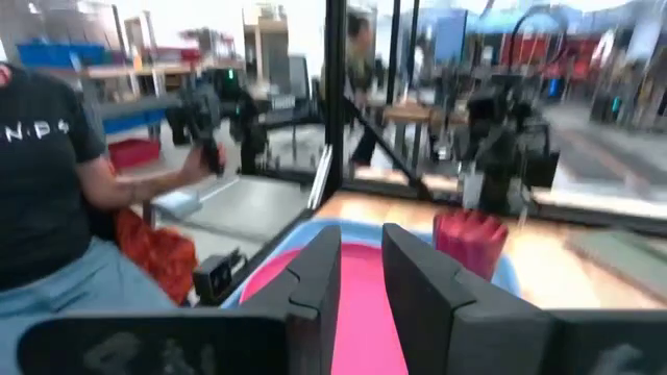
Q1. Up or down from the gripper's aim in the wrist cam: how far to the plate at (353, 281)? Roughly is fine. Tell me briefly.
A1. 239 mm down.

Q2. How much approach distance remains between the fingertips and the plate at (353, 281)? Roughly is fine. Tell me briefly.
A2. Looks like 311 mm.

